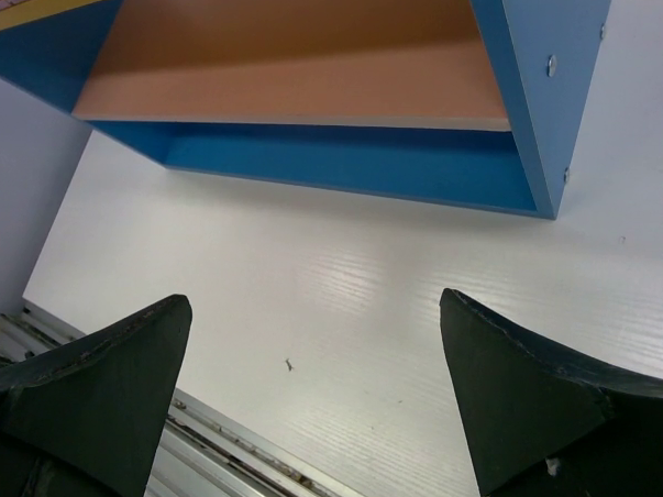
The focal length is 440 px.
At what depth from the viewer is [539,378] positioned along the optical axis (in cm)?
7.9

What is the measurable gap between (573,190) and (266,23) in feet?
0.89

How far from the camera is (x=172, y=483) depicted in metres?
0.44

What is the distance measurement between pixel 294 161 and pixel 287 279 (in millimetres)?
130

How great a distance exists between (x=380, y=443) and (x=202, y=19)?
0.40 m

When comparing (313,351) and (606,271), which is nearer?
(606,271)

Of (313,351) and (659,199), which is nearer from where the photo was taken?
(659,199)

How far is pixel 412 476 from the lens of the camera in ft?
1.06

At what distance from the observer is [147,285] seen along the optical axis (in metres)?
0.55

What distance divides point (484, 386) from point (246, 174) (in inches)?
17.12

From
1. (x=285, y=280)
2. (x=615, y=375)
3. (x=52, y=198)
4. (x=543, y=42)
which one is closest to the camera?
(x=615, y=375)

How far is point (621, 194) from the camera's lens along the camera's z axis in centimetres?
30.8

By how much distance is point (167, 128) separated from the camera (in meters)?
0.58

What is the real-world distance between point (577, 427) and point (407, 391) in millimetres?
292

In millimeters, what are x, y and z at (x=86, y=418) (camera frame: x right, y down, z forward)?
(-49, 34, 86)

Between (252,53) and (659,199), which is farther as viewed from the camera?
(252,53)

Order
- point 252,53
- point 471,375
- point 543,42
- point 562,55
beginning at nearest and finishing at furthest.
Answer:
point 471,375 → point 543,42 → point 562,55 → point 252,53

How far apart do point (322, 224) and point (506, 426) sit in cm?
35.1

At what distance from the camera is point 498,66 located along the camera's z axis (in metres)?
0.18

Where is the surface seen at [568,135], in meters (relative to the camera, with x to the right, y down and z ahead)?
(0.166, -0.079, 0.302)

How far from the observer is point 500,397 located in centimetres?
9.7

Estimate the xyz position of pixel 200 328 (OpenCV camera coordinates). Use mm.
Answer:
(-145, 88, 481)

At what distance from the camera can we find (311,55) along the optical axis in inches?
12.02
